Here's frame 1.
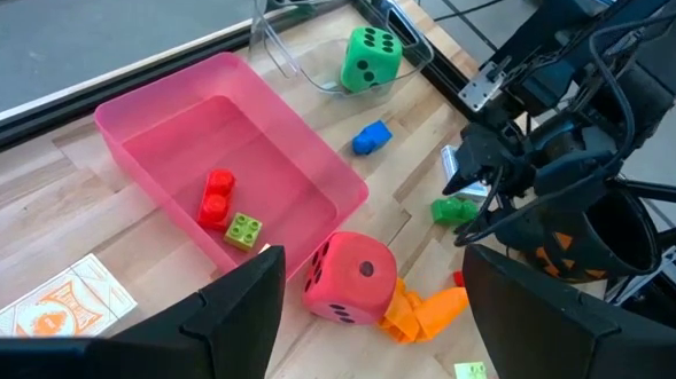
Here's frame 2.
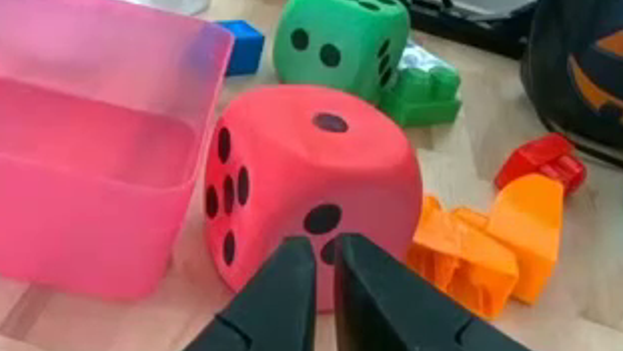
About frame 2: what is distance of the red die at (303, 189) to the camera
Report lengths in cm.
25.8
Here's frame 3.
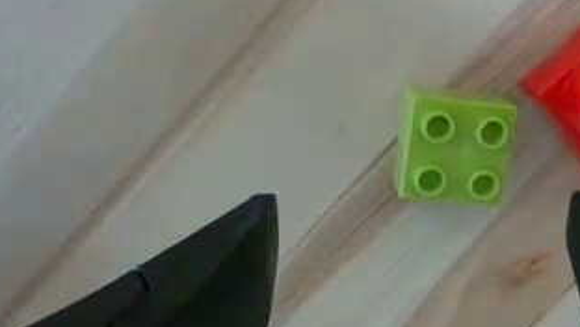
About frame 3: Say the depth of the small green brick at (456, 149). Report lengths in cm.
17.4
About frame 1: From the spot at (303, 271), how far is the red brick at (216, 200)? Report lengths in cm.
13.2
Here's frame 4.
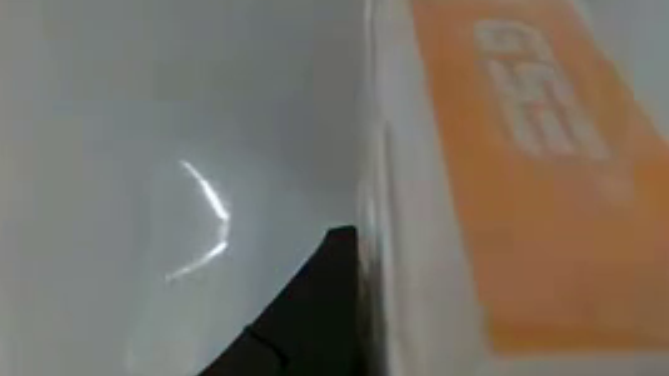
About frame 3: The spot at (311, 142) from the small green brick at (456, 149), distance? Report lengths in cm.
4.7
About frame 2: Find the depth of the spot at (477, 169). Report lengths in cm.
47.7
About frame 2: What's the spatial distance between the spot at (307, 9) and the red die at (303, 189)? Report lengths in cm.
25.0
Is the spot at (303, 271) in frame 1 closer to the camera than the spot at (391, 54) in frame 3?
nope
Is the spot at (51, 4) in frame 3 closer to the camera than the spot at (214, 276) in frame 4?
nope
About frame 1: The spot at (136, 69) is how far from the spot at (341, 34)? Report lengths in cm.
36.4
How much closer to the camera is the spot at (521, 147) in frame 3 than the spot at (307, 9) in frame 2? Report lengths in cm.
28.1
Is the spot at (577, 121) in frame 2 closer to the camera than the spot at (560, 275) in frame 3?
nope
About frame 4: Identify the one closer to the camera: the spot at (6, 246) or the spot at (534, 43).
spot at (534, 43)
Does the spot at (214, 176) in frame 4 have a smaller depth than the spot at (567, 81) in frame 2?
yep
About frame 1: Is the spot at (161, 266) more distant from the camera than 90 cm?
nope
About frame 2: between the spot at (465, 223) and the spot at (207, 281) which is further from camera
spot at (465, 223)
